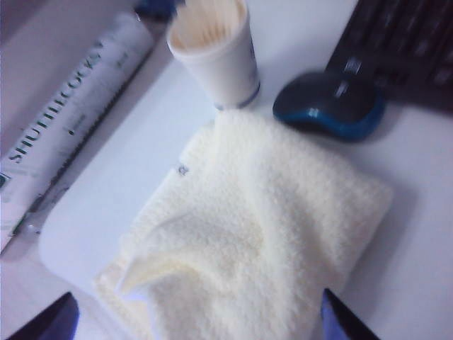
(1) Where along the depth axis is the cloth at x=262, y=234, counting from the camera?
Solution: I'd say 22.0 cm.
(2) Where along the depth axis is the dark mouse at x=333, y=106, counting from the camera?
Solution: I'd say 26.7 cm.
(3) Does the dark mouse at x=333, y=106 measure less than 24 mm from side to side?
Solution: No.
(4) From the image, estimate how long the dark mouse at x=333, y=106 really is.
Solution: Best guess, 9.0 cm.
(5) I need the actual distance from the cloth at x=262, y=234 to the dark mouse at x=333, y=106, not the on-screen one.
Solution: Roughly 12.4 cm in a straight line.
